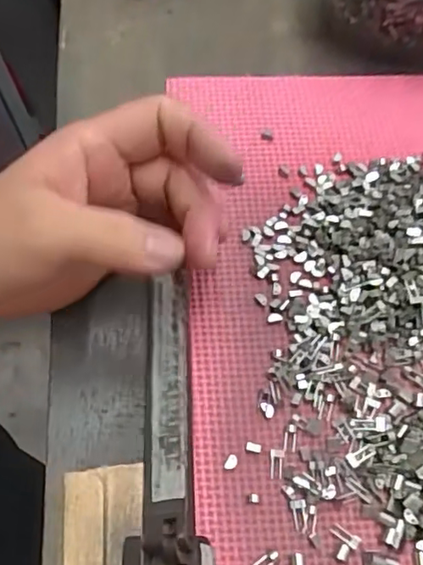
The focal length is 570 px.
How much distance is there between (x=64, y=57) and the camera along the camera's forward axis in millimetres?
391

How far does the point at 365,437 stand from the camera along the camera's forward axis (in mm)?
247

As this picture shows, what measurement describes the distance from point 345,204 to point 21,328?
818 millimetres

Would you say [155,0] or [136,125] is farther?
[155,0]

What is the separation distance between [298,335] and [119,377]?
0.087 metres

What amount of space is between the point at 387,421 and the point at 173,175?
0.455 ft

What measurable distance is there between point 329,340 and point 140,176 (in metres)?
0.112

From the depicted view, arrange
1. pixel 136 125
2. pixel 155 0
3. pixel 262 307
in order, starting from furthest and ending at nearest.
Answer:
pixel 155 0 → pixel 262 307 → pixel 136 125

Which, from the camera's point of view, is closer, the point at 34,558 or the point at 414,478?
the point at 414,478

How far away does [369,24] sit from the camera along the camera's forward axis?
38.0 centimetres

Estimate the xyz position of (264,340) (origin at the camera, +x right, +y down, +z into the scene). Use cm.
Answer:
(2.4, 2.9, 27.0)

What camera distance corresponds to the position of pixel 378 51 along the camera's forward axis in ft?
1.284

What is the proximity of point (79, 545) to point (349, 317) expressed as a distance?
161mm

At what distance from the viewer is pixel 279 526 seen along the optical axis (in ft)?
0.739

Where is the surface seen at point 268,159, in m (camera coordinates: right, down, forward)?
(0.028, -0.062, 0.330)

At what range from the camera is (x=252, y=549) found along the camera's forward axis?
219 millimetres

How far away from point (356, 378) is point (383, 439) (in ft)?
0.096

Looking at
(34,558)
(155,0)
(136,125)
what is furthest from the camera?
(155,0)

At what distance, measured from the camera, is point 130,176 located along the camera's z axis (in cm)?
25.2

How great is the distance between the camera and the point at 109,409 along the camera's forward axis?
26.1 centimetres

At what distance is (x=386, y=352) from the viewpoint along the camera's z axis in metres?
0.272

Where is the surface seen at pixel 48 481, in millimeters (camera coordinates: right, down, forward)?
(-72, 88, 238)

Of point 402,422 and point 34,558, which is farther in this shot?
point 34,558
